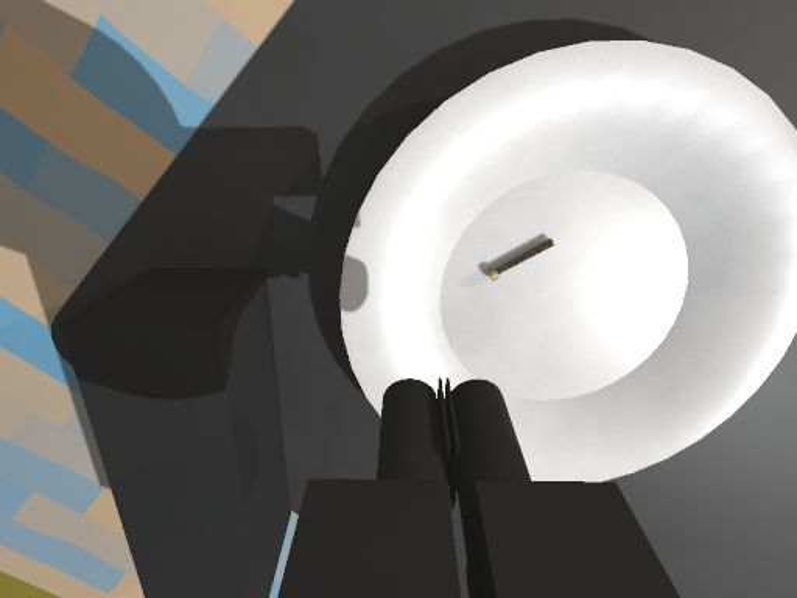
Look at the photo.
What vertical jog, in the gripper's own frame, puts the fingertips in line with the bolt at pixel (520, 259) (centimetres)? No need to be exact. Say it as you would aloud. up: two centimetres
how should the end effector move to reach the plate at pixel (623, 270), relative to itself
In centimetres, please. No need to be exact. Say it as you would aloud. right: seven centimetres, then up: two centimetres, then forward: five centimetres
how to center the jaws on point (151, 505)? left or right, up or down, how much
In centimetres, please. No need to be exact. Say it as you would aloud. left: nine centimetres, then down: four centimetres
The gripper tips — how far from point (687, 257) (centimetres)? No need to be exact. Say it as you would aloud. eleven centimetres
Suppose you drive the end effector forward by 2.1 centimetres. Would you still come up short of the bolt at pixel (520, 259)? yes
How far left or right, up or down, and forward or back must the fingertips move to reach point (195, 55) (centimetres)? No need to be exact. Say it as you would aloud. left: seven centimetres, then up: eight centimetres, then forward: six centimetres
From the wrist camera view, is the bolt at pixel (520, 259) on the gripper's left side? no
